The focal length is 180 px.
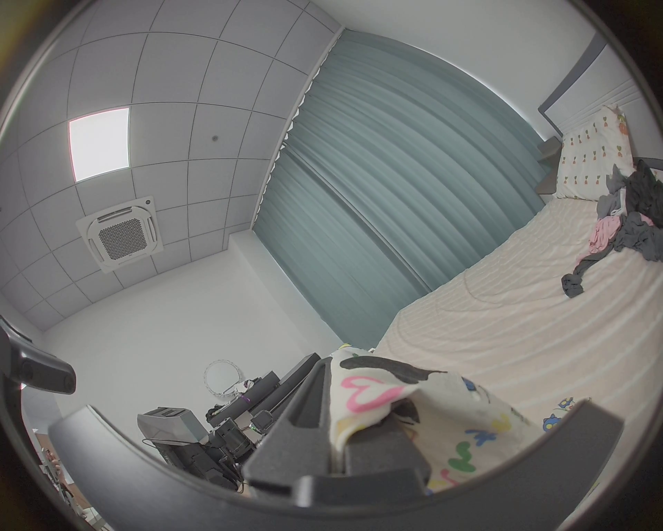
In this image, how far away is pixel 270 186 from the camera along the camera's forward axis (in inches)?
99.32

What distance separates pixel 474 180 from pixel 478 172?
7.7cm

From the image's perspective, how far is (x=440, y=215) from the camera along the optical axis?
1.384 m

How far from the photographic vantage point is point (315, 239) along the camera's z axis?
232.4 cm

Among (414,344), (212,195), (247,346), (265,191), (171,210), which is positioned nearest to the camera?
(414,344)

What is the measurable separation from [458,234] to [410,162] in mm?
761

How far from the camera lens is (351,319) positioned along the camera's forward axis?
2.437 meters

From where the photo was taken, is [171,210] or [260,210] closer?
[171,210]

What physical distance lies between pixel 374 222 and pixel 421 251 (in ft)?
1.808

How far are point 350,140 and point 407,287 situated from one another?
5.373 feet

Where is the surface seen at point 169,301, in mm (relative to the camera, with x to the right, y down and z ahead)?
(-2429, 531, 2087)

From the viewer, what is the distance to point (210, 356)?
78.62 inches

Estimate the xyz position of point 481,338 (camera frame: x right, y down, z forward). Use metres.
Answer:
(0.585, 0.280, 0.532)

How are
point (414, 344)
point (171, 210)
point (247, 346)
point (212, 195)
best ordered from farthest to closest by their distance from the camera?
point (247, 346)
point (212, 195)
point (171, 210)
point (414, 344)

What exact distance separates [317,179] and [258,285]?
6.016ft

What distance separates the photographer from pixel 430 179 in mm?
1328

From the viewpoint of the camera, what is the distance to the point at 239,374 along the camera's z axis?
204.5 centimetres

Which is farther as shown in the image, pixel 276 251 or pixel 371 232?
pixel 276 251

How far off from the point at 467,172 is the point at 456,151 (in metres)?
0.191

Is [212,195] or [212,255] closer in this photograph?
[212,195]

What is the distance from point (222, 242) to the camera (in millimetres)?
2896

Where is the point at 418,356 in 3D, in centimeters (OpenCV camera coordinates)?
(44.9, 45.9, 79.6)

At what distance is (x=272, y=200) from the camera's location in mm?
2599
